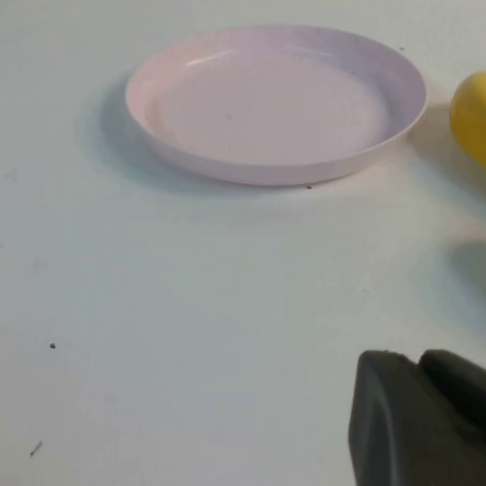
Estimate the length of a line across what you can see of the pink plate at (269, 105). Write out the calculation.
Physical size ≈ 17.9 cm
Edge pixels: (128, 105), (424, 105)
Apparent size = 424 − 128 = 296 px
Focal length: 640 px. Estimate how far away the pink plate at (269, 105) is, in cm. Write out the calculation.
Distance = focal length × physical size ÷ apparent size = 640 × 17.9 ÷ 296 = 38.7 cm
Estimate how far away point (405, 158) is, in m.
0.37
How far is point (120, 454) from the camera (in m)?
0.24
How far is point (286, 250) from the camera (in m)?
0.32
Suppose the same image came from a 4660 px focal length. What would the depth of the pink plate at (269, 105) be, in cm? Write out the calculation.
Distance = focal length × physical size ÷ apparent size = 4660 × 17.9 ÷ 296 = 281.8 cm
